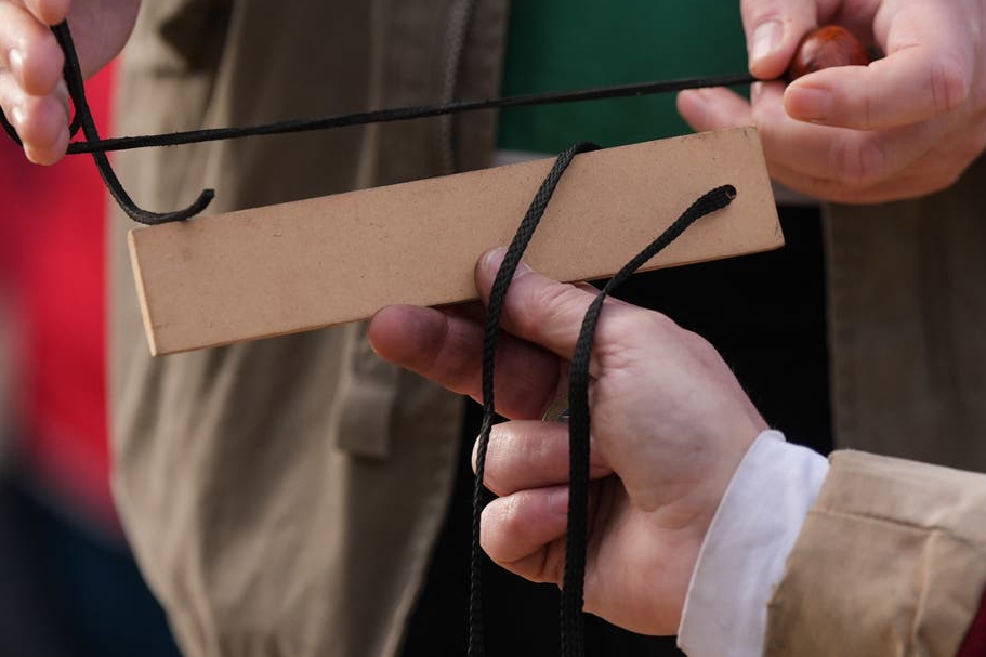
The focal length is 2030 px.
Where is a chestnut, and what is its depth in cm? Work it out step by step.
Pixel: (827, 51)
Endpoints: (788, 65), (862, 44)
Apparent size = √((862 − 788)² + (65 − 44)²) = 77 px
Actual size ≈ 2.7 cm
Depth = focal length × actual size / apparent size = 2030 × 2.7 / 77 = 71.2 cm
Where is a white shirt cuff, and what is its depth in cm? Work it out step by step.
Pixel: (749, 549)
Endpoints: (705, 655), (790, 444)
Apparent size = √((790 − 705)² + (655 − 444)²) = 227 px
Actual size ≈ 7.1 cm
Depth = focal length × actual size / apparent size = 2030 × 7.1 / 227 = 63.5 cm
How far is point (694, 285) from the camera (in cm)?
84.8
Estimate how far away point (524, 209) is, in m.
0.675
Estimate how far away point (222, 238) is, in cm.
64.8
